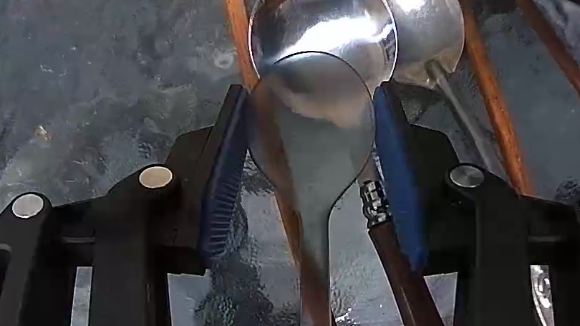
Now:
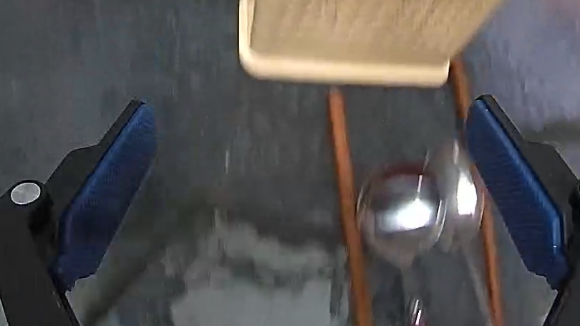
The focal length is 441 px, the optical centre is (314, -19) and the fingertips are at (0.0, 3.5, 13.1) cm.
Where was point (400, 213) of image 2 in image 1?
[307, 33]
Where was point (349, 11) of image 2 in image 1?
out of view
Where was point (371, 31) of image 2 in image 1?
out of view
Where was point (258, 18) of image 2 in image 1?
out of view
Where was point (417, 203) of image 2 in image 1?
[340, 12]
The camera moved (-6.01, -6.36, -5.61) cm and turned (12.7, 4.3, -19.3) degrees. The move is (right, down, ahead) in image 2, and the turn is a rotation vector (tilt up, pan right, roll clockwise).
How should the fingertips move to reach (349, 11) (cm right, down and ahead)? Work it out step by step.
In image 1: out of view, so can't triangulate
Depth by eye ≈ 21.5 cm
Right of the camera = (x - centre x) · depth / focal length = (349 - 314) · 21.5 / 441 = 1.7 cm
Down from the camera = (y - centre y) · depth / focal length = (11 - (-19)) · 21.5 / 441 = 1.5 cm
From the fingertips = (right, down, depth) - fingertips = (1.7, 1.5, 21.5) - (0.0, 3.5, 13.1) = (1.7, -2.0, 8.4) cm
Between the fingers? no
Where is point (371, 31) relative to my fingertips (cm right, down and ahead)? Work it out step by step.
In image 1: out of view, so can't triangulate
Depth by eye ≈ 22.8 cm
Right of the camera = (x - centre x) · depth / focal length = (371 - 314) · 22.8 / 441 = 2.9 cm
Down from the camera = (y - centre y) · depth / focal length = (31 - (-19)) · 22.8 / 441 = 2.6 cm
From the fingertips = (right, down, depth) - fingertips = (2.9, 2.6, 22.8) - (0.0, 3.5, 13.1) = (2.9, -0.9, 9.7) cm
Between the fingers? no
